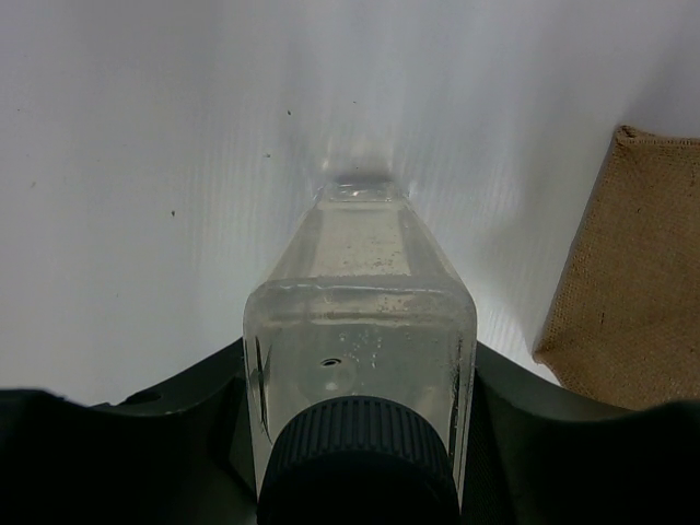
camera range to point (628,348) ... 7.3 inches
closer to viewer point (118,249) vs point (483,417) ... Point (483,417)
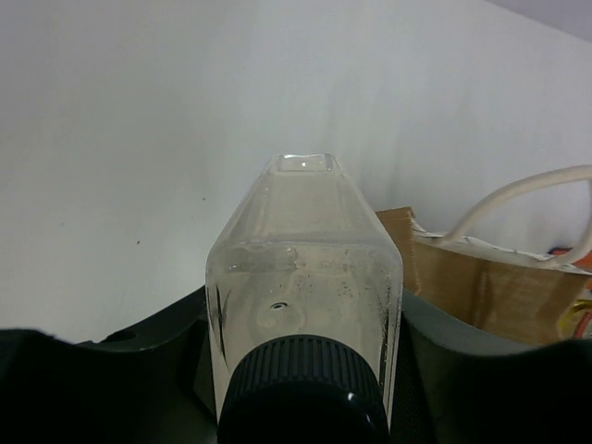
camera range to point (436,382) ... 3.4 inches
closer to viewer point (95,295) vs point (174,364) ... Point (174,364)
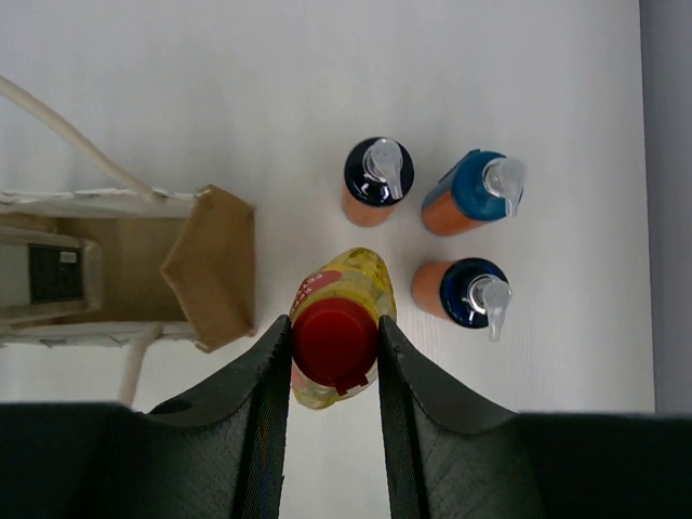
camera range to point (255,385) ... 3.2 inches
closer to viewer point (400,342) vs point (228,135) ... Point (400,342)
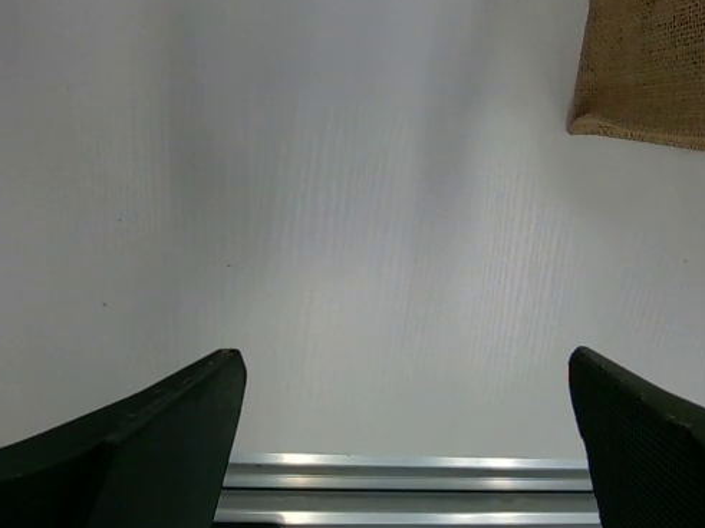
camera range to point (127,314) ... 12.4 inches
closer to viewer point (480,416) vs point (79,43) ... Point (79,43)
